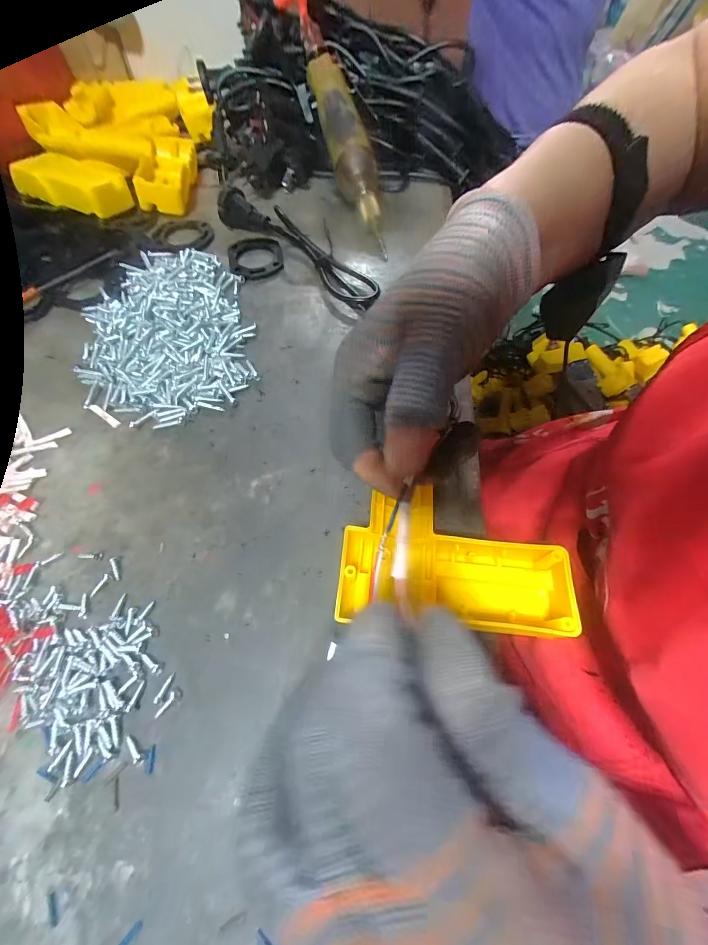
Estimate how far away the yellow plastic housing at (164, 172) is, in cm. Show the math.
Edge pixels: (165, 136), (166, 215)
Physical size across the view ≈ 8.3 cm
Size in the image = √((166 - 165)² + (215 - 136)²) = 79 px
Focal length ≈ 370 px
Depth = focal length · physical size / size in the image = 370 · 8.3 / 79 = 38.9 cm
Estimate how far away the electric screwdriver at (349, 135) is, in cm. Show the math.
Edge pixels: (313, 22), (380, 255)
Physical size across the view ≈ 23.5 cm
Size in the image = √((380 - 313)² + (255 - 22)²) = 242 px
Depth = focal length · physical size / size in the image = 370 · 23.5 / 242 = 35.9 cm
